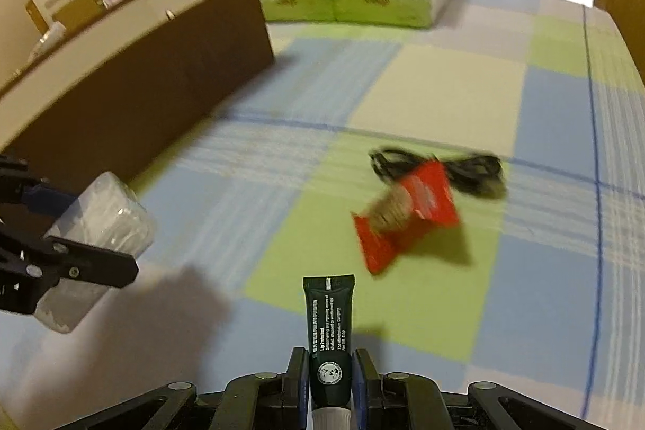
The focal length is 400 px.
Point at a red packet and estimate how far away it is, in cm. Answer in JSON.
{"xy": [418, 204], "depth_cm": 22.4}
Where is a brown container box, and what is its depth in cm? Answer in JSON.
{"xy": [141, 72], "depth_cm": 29.4}
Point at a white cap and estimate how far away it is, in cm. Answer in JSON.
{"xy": [330, 419], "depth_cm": 12.3}
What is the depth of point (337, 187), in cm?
29.6
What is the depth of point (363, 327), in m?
0.230
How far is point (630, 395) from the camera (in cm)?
17.4
